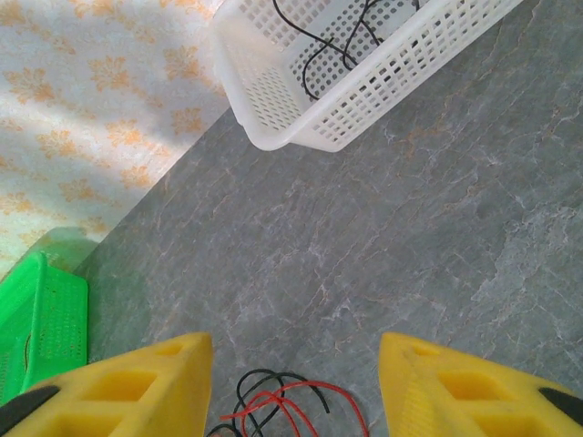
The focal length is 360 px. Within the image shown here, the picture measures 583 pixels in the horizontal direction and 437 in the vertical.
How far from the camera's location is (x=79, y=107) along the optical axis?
487 millimetres

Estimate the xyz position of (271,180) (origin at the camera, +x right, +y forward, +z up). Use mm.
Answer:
(-29, 452, 44)

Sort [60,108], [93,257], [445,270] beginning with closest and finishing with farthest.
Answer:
[445,270] → [60,108] → [93,257]

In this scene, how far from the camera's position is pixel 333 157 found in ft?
1.32

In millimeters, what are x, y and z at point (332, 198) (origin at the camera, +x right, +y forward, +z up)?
(40, 388, 19)

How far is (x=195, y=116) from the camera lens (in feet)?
1.83

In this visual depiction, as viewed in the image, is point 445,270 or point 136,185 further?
point 136,185

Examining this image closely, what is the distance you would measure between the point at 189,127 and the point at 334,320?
1.276 ft

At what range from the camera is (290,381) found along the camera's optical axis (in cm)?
35.3

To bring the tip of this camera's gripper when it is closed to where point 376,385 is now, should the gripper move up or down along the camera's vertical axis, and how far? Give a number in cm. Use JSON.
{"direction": "down", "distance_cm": 11.0}

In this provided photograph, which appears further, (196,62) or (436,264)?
(196,62)

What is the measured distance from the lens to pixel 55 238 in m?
0.65

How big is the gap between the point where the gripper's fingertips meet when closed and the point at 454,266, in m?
0.24

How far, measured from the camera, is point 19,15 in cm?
38.9

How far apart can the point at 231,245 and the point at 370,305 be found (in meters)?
0.21

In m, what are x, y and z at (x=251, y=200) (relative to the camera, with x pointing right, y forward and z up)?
(-0.056, 0.464, 0.019)

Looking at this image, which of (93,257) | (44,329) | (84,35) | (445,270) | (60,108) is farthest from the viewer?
(93,257)

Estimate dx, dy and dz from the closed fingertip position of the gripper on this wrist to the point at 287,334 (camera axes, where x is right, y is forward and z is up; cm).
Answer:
(-0.9, 27.8, -8.9)

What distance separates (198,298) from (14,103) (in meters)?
0.35

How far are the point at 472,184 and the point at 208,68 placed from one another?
0.39 m

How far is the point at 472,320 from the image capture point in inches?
10.77

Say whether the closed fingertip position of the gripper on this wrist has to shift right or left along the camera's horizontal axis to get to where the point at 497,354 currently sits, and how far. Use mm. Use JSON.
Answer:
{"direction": "right", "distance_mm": 147}

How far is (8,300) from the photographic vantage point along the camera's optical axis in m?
0.70

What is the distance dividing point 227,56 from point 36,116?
0.28 m

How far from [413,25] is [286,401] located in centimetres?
34.5

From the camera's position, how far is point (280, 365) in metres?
0.37

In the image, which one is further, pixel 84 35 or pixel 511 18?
pixel 84 35
